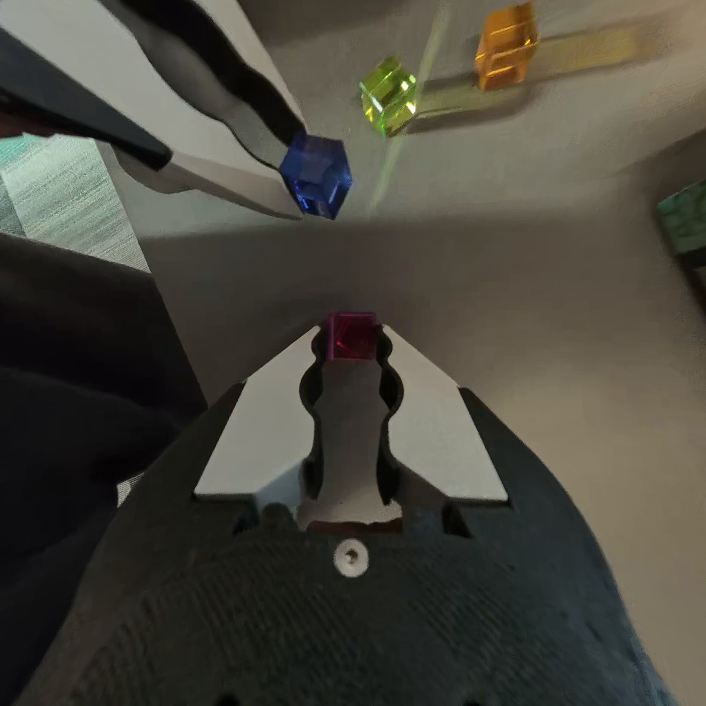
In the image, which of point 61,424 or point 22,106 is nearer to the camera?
point 22,106

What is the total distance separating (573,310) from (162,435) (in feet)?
0.98

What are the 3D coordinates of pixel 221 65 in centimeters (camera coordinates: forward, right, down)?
(11.7, -5.2, -11.3)

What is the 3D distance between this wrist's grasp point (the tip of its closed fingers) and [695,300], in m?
0.20

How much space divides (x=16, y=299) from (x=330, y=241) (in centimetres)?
18.4

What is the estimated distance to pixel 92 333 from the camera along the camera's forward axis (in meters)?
0.20

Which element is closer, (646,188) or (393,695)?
(393,695)

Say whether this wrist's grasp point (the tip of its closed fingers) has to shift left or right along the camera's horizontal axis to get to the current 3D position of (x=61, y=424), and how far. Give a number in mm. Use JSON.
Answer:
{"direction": "left", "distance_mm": 161}

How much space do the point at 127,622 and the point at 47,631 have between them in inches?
6.38

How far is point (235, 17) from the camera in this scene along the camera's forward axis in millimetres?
112

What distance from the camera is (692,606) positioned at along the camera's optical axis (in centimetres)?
17.7

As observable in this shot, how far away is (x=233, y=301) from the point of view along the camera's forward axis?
0.22 metres

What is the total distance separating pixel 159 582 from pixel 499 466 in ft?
0.23

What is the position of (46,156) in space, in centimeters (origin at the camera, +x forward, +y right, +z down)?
(107.8, -111.4, -71.7)

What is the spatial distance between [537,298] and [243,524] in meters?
0.20

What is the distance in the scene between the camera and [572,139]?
0.601ft

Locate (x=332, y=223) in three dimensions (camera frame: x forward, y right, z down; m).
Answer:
(0.211, -0.015, -0.092)

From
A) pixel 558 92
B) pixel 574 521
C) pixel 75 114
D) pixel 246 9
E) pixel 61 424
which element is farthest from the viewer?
pixel 246 9

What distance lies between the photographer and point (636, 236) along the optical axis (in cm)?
17.8

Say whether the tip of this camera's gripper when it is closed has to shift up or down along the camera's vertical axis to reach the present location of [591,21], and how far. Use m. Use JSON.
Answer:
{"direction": "up", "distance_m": 0.187}

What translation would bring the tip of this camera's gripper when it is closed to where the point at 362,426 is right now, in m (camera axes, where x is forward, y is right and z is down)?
(0.057, 0.007, 0.067)

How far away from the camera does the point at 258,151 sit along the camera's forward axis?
8.58 inches

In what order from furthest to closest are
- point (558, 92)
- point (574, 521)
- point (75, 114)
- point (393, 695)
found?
point (558, 92)
point (75, 114)
point (574, 521)
point (393, 695)

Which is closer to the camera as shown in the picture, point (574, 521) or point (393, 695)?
point (393, 695)

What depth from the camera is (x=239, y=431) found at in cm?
7.8

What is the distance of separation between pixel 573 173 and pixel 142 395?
1.070 feet

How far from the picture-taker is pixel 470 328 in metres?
0.20
